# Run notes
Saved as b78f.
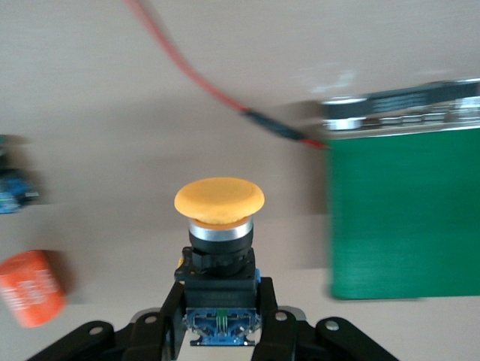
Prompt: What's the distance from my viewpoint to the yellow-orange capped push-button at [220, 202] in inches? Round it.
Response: approx. 4 inches

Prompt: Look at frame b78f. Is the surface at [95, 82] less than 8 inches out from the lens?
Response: no

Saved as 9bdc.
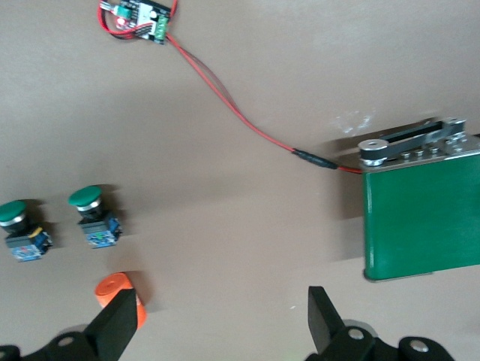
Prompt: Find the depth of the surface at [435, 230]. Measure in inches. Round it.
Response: approx. 13 inches

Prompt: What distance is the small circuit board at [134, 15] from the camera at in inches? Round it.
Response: approx. 11 inches

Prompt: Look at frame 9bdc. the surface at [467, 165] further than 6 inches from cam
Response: yes

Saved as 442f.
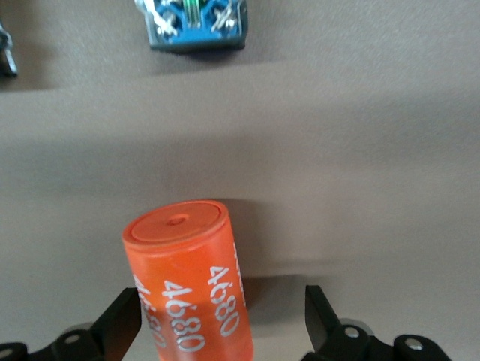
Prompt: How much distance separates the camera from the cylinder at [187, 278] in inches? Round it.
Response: approx. 4 inches

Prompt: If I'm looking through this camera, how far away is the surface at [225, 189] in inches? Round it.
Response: approx. 6 inches

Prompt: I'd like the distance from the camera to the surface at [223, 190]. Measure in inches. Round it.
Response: approx. 6 inches

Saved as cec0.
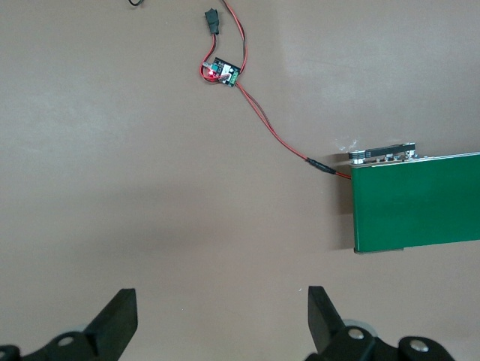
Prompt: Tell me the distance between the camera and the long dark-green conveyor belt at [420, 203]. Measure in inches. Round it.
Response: approx. 19 inches

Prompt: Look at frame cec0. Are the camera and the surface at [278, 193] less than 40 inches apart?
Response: yes

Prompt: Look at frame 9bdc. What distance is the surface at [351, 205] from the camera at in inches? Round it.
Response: approx. 16 inches

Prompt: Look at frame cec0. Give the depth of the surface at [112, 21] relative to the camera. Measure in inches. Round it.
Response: approx. 20 inches

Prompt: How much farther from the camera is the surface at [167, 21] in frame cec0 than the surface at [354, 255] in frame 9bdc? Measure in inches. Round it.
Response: 3 inches

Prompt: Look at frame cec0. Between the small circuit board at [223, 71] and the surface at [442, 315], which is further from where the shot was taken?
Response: the surface at [442, 315]

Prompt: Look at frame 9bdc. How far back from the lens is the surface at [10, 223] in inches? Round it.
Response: approx. 14 inches

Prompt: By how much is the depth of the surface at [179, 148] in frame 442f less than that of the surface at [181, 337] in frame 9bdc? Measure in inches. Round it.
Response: 14 inches

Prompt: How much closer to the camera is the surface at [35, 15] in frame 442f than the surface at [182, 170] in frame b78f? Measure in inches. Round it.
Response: 7 inches

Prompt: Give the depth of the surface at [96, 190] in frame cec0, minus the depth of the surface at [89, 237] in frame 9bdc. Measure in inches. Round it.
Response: 7 inches

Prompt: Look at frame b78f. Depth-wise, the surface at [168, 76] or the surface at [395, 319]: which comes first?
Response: the surface at [168, 76]

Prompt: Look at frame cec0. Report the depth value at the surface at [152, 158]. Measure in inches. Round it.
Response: approx. 22 inches

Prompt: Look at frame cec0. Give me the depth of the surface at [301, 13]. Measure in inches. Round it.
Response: approx. 20 inches

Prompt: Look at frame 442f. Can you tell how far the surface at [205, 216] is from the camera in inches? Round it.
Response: approx. 5 inches

